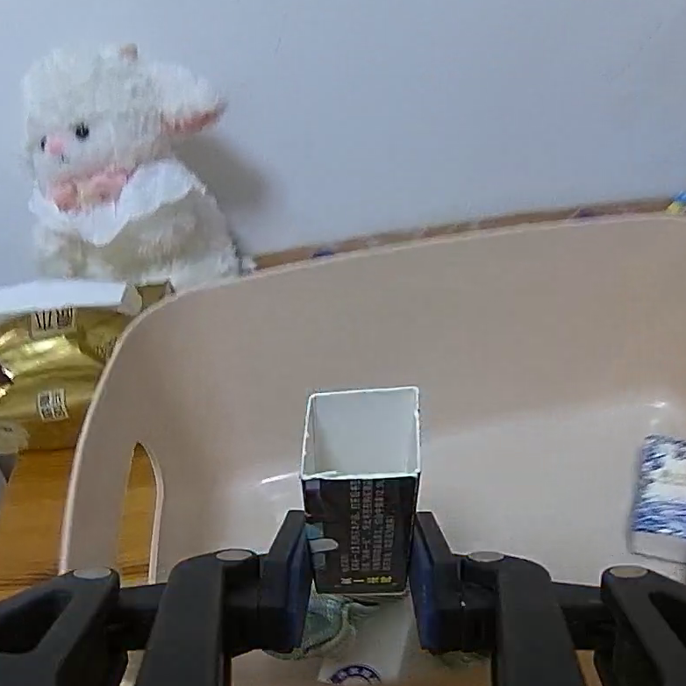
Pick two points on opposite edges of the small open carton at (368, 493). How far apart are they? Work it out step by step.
Physical size ≈ 2.4 cm
Opposite edges: (303, 493), (418, 493)
Size in pixels = 418 - 303 = 115 px
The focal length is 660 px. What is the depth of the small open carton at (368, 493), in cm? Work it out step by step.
Depth = focal length * physical size / size in pixels = 660 * 2.4 / 115 = 13.8 cm
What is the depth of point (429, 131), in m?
0.533
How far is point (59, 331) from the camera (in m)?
0.371
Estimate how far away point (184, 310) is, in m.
0.280
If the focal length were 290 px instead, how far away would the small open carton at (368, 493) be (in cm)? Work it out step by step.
Depth = focal length * physical size / size in pixels = 290 * 2.4 / 115 = 6.1 cm
